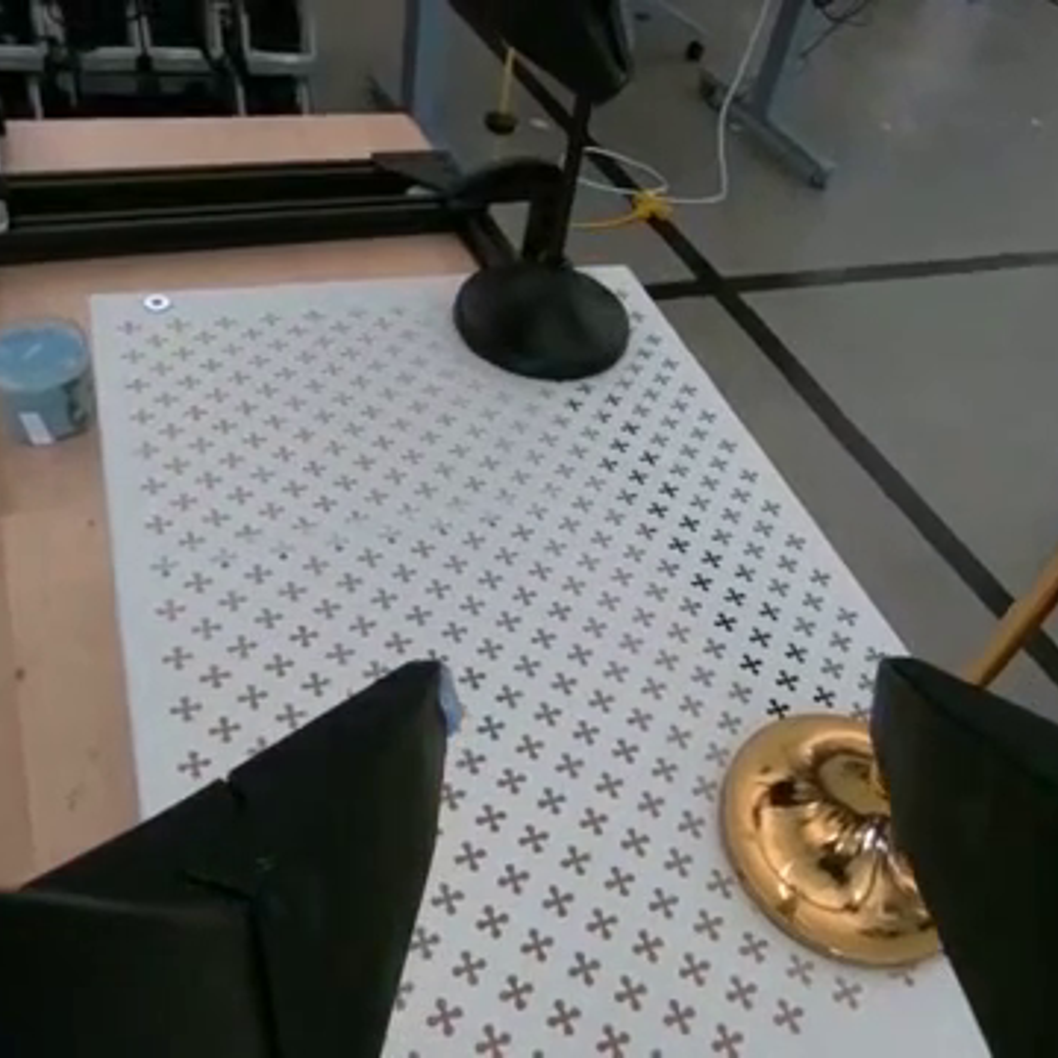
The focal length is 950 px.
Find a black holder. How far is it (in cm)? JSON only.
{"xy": [545, 324], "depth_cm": 35.3}
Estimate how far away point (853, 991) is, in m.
0.213
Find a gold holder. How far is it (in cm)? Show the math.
Location: (827, 871)
Edge pixels: (774, 725), (856, 961)
Size in the image = √((856 − 774)² + (961 − 725)²) = 250 px
True size ≈ 6.1 cm
Depth = focal length × true size ÷ size in the image = 950 × 6.1 ÷ 250 = 23.2 cm
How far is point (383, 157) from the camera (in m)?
0.685
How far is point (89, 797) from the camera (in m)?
0.352
